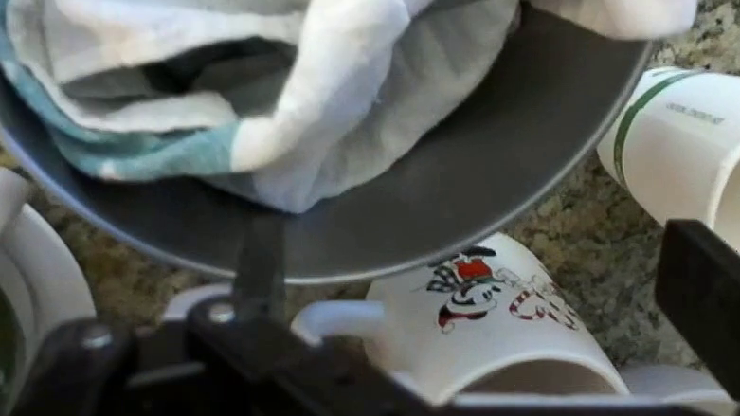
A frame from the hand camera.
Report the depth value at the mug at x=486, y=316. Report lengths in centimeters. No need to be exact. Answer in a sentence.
Relative to the camera, the mug at x=486, y=316 sits at a depth of 28 centimeters.
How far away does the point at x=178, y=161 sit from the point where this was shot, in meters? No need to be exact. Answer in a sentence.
The camera sees the point at x=178, y=161 at a depth of 0.18 meters.
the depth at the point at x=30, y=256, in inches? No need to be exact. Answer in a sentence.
In this image, the depth of the point at x=30, y=256 is roughly 12 inches.
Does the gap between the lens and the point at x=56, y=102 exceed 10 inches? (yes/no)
No
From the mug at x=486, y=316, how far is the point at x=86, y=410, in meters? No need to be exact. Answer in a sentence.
Between the mug at x=486, y=316 and the point at x=86, y=410, the distance is 0.20 meters.
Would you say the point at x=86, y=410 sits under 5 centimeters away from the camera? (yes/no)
No
